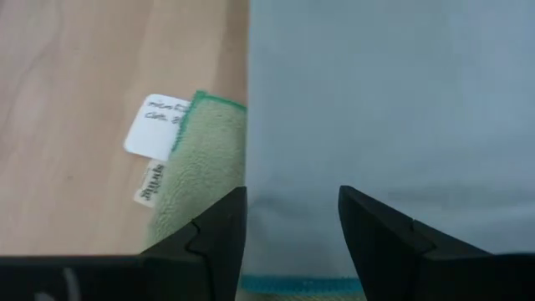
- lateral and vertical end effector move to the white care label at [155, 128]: 7.1 cm left / 1.9 cm up
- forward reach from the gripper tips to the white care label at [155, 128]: 4.3 cm
